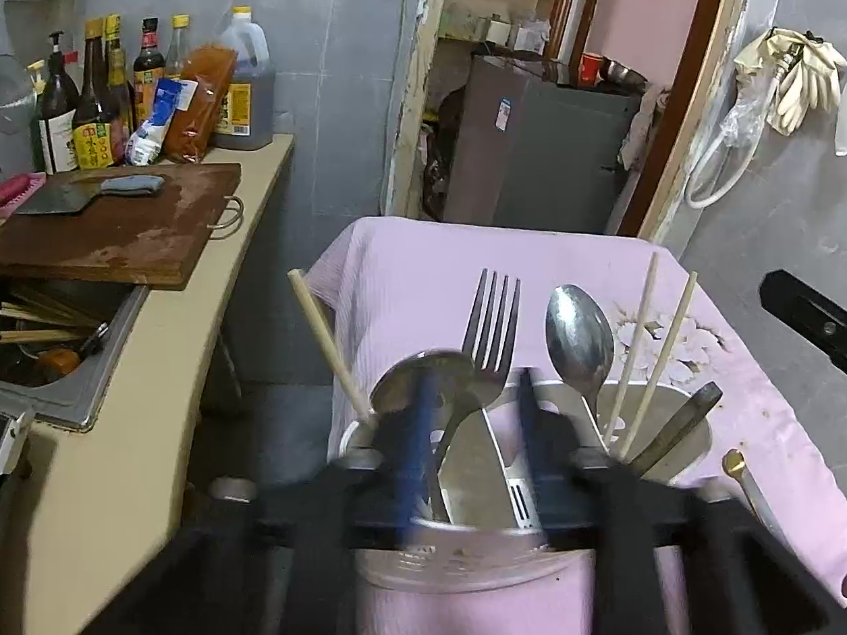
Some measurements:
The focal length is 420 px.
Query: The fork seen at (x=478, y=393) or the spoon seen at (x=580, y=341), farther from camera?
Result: The spoon.
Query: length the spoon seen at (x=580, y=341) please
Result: Around 0.061 m.
